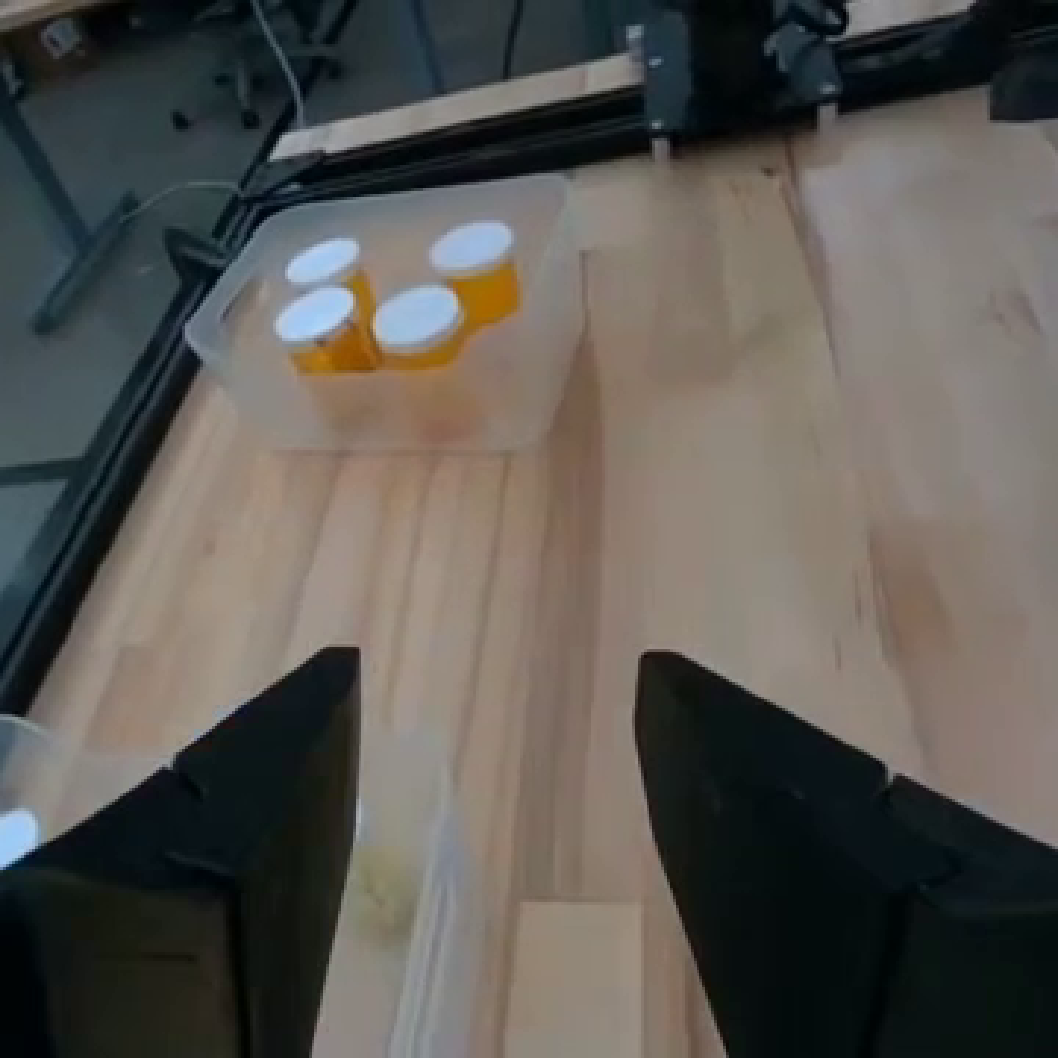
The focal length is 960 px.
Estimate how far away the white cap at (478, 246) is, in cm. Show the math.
True span ≈ 4.5 cm
Opposite edges: (430, 259), (513, 238)
Span in pixels = √((513 - 430)² + (259 - 238)²) = 86 px
Distance = focal length · true span / span in pixels = 960 · 4.5 / 86 = 50.2 cm
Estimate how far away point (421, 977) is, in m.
0.319
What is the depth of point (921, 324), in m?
0.471
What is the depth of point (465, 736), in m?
0.383
